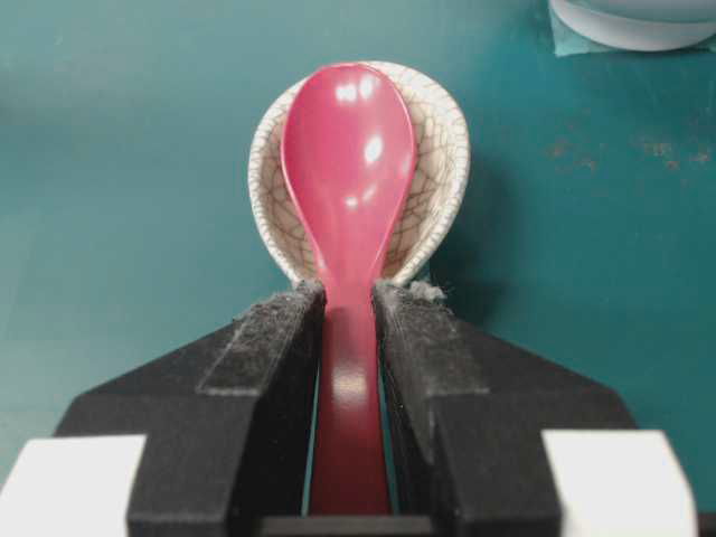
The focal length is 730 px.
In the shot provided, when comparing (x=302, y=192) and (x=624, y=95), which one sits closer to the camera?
(x=302, y=192)

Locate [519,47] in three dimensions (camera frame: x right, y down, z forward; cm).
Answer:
(6.2, -8.6, 27.1)

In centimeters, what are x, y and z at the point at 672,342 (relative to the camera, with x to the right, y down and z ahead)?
(8.5, 1.7, 19.3)

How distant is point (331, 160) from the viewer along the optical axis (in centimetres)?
20.0

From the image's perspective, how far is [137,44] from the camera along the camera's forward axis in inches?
11.43

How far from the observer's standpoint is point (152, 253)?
0.742 ft

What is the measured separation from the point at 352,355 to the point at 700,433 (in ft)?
0.296

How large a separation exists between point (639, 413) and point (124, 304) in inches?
5.74

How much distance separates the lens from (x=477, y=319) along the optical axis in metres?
0.203

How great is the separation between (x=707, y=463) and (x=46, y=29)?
0.289m

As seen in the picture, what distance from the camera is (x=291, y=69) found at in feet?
0.895

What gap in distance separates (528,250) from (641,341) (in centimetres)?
4.1

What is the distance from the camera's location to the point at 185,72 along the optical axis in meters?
0.277

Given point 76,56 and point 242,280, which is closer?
point 242,280

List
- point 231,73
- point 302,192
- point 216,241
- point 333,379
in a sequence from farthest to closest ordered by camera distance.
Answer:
point 231,73
point 216,241
point 302,192
point 333,379

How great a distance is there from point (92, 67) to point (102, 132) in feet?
0.129

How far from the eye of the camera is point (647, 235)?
0.705 feet

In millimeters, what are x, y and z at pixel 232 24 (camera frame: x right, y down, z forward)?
(-49, -103, 293)

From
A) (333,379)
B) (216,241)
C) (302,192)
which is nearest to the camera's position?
(333,379)

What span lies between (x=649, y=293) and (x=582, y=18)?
109mm

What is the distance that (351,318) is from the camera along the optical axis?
16.4cm

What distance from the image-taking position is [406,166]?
0.194 metres

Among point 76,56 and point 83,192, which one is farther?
point 76,56
